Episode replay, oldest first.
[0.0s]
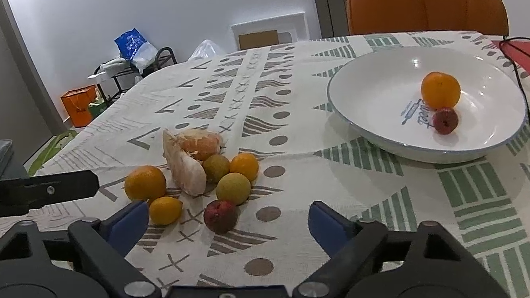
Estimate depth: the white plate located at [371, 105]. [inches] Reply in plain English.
Looking through the camera, the white plate located at [371, 105] is about 11.2in away.
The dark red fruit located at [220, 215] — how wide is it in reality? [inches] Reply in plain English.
The physical width of the dark red fruit located at [220, 215] comes out to 1.0in.
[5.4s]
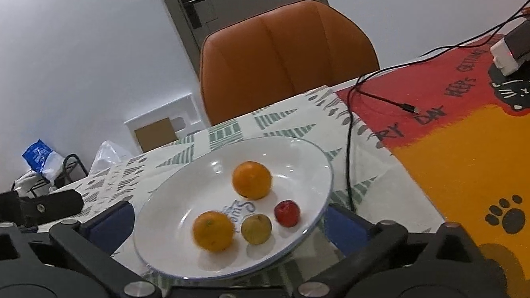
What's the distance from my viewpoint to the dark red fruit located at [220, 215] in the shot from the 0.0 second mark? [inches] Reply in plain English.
The photo places the dark red fruit located at [220, 215] in the shot from the 0.0 second mark at a depth of 8.2in.
